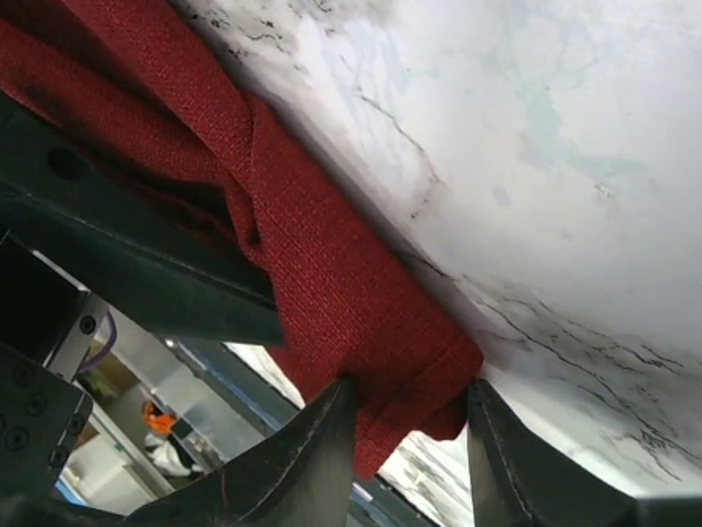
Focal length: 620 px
* **the cloth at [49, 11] offset left or right of the fingertips (inches):** 3.4 to the left
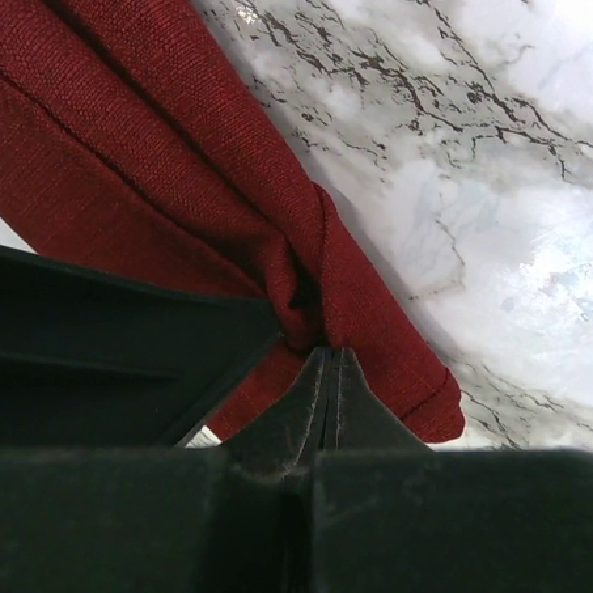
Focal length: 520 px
* **the cloth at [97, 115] offset left or right of the fingertips (inches):** 2.5 to the left
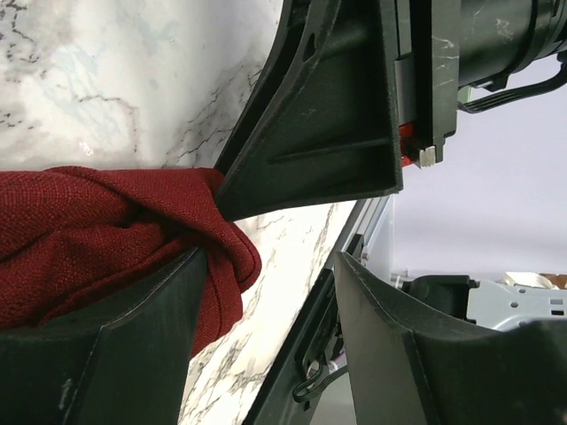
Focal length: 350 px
* **the cloth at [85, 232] offset left or right of the fingertips (inches):** 2.3 to the left
